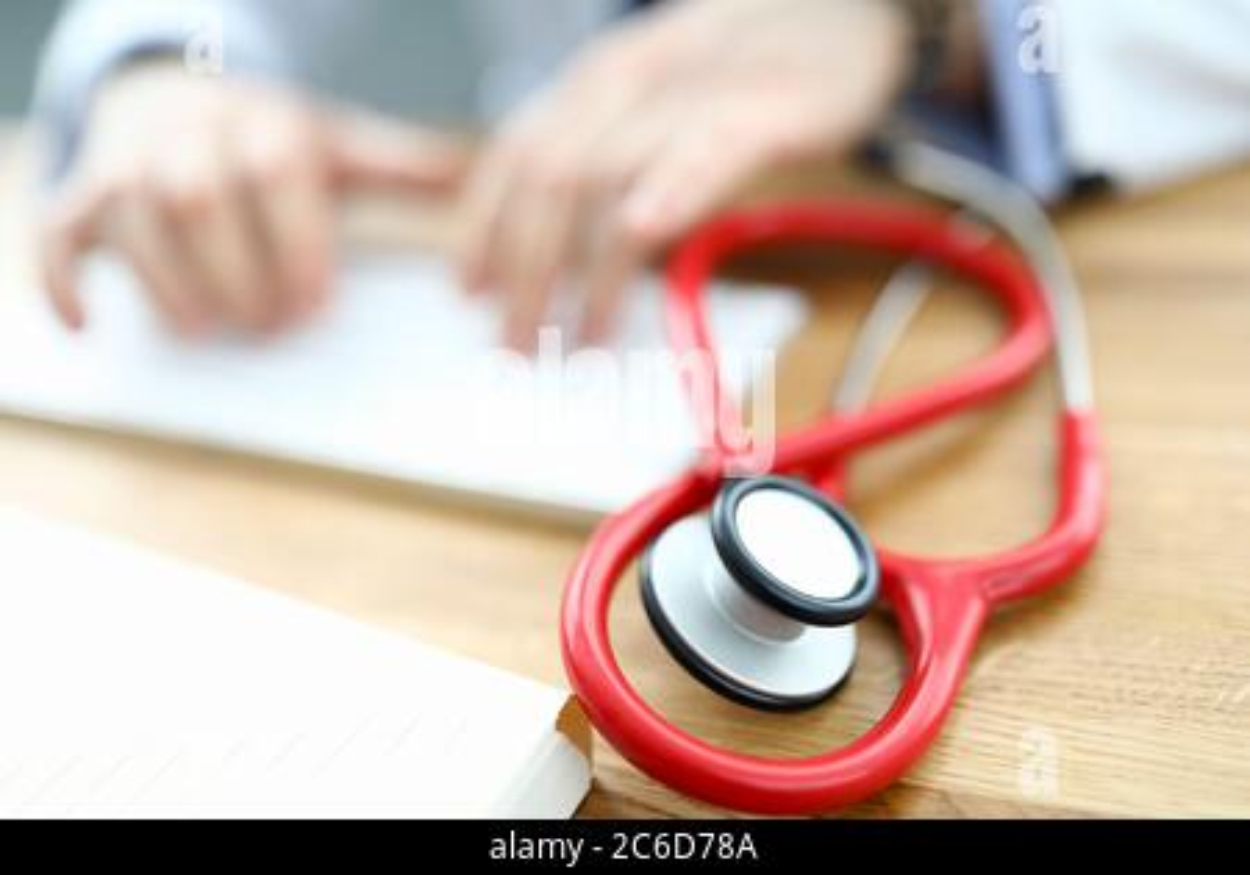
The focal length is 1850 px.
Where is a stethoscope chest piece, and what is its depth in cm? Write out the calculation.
Location: (762, 593)
Edge pixels: (645, 554), (854, 629)
Size in pixels = √((854 − 645)² + (629 − 554)²) = 222 px
True size ≈ 4.6 cm
Distance from the camera = focal length × true size ÷ size in pixels = 1850 × 4.6 ÷ 222 = 38.3 cm
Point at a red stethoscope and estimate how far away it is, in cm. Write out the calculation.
Location: (806, 506)
Edge pixels: (673, 784), (1018, 195)
Size in pixels = √((1018 − 673)² + (784 − 195)²) = 683 px
True size ≈ 14.6 cm
Distance from the camera = focal length × true size ÷ size in pixels = 1850 × 14.6 ÷ 683 = 39.5 cm
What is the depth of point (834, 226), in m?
0.567
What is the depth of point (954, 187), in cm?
59.2
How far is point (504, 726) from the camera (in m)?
0.367
